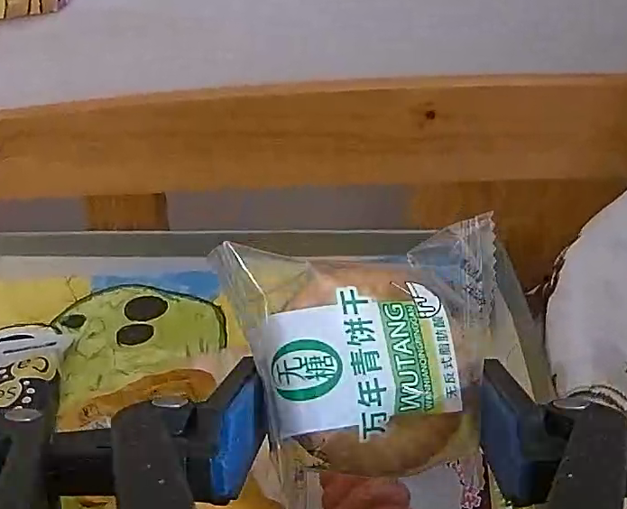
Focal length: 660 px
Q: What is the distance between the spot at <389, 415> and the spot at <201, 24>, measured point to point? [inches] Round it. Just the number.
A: 14
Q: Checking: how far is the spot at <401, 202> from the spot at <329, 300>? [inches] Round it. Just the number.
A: 9
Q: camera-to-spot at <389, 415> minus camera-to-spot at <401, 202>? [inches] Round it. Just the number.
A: -9
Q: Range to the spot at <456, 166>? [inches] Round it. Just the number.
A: 13
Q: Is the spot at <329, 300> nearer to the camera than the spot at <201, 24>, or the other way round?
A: spot at <329, 300>
